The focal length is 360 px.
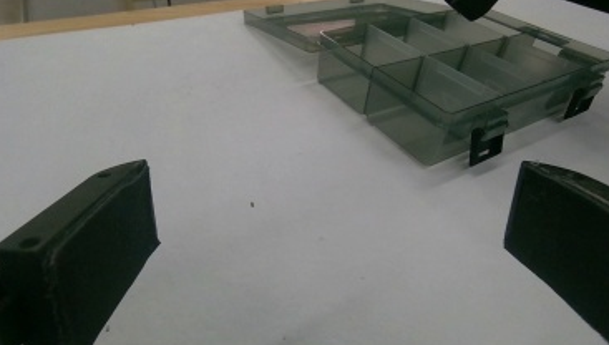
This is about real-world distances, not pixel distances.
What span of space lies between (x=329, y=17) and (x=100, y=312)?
39.5 centimetres

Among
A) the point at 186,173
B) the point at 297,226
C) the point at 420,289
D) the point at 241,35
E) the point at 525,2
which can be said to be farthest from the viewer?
the point at 525,2

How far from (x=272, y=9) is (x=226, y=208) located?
11.19 inches

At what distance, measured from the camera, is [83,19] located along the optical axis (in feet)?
1.334

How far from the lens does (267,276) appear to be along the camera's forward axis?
16.5 cm

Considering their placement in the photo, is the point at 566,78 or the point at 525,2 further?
the point at 525,2

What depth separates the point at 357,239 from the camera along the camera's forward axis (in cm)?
18.5

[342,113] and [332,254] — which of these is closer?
[332,254]

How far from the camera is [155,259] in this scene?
0.167m

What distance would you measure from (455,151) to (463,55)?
0.095 m

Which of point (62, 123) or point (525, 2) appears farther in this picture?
point (525, 2)

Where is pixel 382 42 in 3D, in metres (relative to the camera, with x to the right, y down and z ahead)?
(0.062, -0.104, 0.288)

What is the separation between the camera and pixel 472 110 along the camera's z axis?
208mm

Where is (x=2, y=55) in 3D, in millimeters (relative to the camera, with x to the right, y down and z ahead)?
(-253, -98, 289)

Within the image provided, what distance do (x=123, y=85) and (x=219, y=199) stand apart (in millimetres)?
147

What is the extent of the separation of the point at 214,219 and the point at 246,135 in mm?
74

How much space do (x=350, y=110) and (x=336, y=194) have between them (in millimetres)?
90

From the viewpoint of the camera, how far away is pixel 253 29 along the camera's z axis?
37.3cm

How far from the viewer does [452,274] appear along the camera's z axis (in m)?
0.175

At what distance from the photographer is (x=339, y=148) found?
23.8 centimetres

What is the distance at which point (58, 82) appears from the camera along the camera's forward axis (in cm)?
26.9

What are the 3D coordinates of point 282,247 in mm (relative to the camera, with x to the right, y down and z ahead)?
(-11, 37, 177)

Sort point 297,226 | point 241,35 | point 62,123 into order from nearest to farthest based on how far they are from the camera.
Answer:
point 297,226 < point 62,123 < point 241,35
